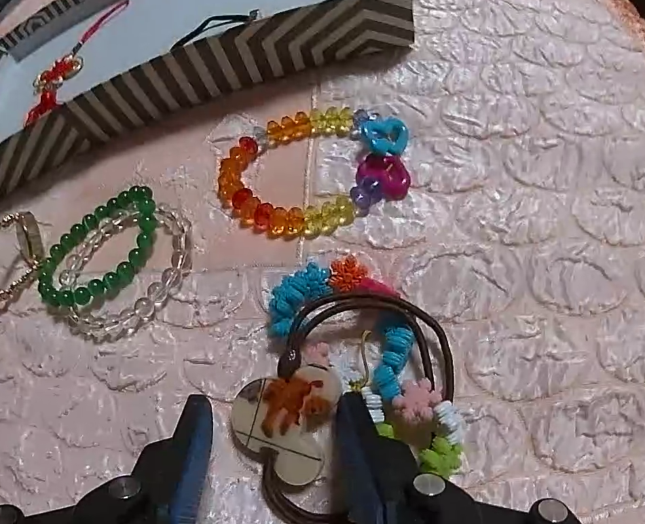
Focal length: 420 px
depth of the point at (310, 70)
0.194 meters
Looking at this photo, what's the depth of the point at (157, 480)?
0.076 meters
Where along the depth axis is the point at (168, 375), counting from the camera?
0.136 meters
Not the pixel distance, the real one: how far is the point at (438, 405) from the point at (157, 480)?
0.079 meters
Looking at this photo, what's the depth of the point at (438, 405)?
0.114 meters
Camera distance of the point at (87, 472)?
0.123 meters
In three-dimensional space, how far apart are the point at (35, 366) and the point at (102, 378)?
0.042 meters
